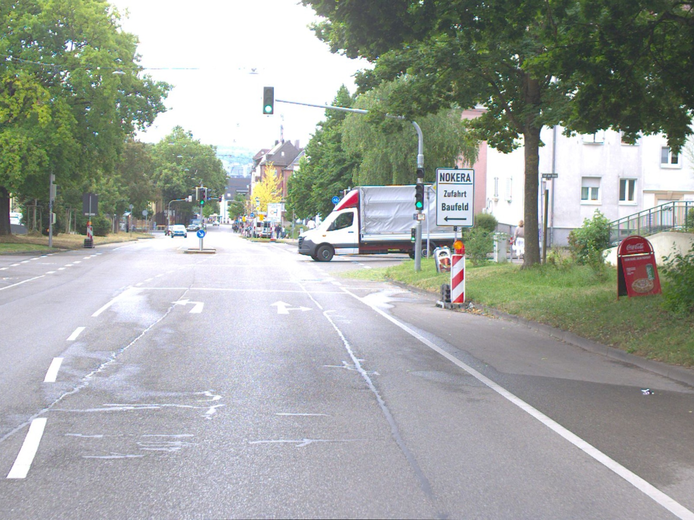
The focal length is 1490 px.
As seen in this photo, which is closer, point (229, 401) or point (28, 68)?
point (229, 401)

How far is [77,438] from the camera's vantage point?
11527mm

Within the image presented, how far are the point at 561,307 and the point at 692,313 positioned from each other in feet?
21.2

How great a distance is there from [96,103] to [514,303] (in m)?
51.7

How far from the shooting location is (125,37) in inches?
2777

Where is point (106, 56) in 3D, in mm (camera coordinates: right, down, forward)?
(-11302, -9500, 69541)

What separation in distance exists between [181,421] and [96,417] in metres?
0.79

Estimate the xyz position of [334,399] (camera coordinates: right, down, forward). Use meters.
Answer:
(-0.12, 1.33, 14.25)

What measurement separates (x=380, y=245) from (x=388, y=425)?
166ft

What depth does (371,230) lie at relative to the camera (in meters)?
63.0

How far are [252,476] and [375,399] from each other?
4.78 meters

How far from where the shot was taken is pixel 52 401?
45.5 feet

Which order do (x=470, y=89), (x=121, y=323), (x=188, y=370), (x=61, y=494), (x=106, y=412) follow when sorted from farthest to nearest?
(x=470, y=89) → (x=121, y=323) → (x=188, y=370) → (x=106, y=412) → (x=61, y=494)

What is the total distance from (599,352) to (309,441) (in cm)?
998

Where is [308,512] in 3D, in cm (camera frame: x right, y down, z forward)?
(-22, 141, 837)

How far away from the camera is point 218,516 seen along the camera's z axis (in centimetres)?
821

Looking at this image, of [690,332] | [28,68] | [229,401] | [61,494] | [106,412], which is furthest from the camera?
[28,68]

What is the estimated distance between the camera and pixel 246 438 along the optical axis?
11543mm

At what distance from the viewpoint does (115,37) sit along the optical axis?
232ft

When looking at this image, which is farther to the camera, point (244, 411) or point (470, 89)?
point (470, 89)

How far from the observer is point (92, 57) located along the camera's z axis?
236 feet

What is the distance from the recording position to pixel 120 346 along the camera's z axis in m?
20.6

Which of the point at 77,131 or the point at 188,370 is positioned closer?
the point at 188,370
